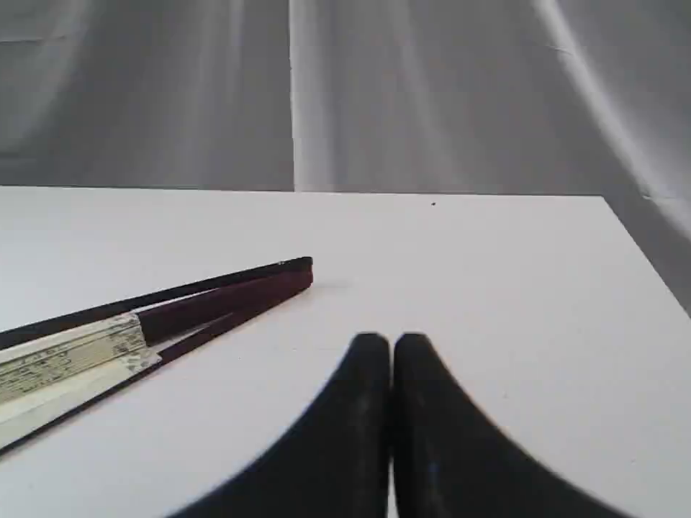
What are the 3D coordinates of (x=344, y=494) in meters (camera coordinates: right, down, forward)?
(0.000, 0.023, 0.066)

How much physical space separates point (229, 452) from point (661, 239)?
4.699ft

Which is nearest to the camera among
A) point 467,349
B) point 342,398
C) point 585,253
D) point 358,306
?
point 342,398

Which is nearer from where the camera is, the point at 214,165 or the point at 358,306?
the point at 358,306

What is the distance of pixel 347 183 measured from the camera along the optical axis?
1484 mm

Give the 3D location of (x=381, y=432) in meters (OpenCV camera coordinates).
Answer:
(0.005, 0.022, 0.086)

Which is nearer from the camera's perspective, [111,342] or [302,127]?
[111,342]

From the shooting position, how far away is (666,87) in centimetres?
138.4

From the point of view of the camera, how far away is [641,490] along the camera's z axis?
13.70 inches

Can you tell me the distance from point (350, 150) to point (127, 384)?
1080 mm

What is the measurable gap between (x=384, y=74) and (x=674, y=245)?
0.82 metres

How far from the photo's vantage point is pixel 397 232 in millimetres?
613

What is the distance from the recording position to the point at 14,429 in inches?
15.56

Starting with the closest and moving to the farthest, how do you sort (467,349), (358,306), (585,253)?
(467,349) < (358,306) < (585,253)

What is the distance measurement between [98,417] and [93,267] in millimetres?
191

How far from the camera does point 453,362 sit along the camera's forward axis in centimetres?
44.0

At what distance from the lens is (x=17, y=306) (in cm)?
51.4

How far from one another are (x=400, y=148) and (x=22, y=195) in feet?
2.94

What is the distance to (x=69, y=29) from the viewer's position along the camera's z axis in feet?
4.59

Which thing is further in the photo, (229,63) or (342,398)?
(229,63)

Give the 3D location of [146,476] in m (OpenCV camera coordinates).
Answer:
(-0.106, 0.117, 0.369)

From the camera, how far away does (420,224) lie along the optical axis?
624mm

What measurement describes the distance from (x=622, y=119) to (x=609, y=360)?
113.3 centimetres
